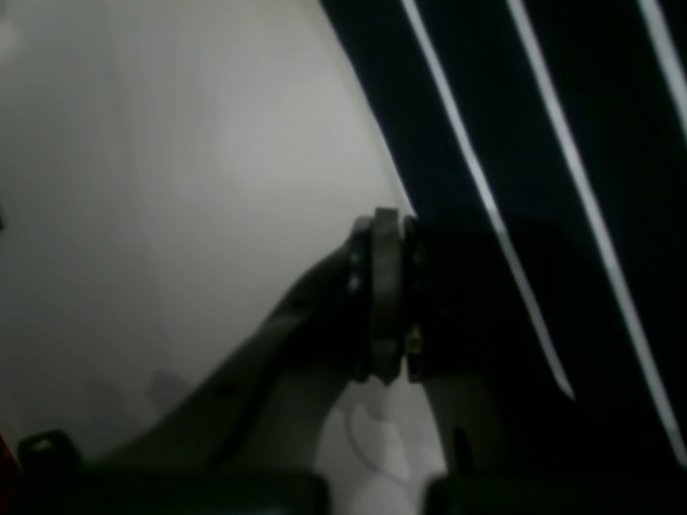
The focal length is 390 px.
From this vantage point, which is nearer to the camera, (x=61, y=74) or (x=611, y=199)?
(x=611, y=199)

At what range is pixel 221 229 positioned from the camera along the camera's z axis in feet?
0.697

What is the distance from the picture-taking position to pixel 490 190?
0.115 m

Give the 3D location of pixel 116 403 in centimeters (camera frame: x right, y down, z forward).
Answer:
(-19.6, 12.7, 35.8)

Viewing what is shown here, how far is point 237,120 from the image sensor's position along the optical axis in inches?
7.12

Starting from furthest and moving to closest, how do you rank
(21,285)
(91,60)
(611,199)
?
(21,285), (91,60), (611,199)

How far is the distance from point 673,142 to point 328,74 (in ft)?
0.359

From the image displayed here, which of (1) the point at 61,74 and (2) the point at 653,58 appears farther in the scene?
(1) the point at 61,74

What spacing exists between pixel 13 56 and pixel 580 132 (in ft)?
1.075

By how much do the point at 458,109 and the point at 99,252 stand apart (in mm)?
265

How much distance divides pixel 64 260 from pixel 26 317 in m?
0.136

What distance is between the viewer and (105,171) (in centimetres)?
25.0

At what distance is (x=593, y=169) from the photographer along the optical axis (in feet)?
0.322

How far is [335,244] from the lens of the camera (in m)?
0.167

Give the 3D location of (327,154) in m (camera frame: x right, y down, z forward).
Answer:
(-0.006, -0.041, 0.156)

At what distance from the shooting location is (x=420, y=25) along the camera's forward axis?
0.379 feet

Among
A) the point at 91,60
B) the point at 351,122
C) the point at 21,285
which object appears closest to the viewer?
the point at 351,122

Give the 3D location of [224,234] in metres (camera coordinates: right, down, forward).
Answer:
(-0.062, -0.012, 0.212)

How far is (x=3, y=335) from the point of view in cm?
46.3

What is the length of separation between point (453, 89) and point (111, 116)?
20.1 centimetres

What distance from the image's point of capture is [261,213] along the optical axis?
191 mm

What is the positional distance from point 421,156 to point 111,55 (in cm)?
18.5

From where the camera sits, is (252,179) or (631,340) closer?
(631,340)
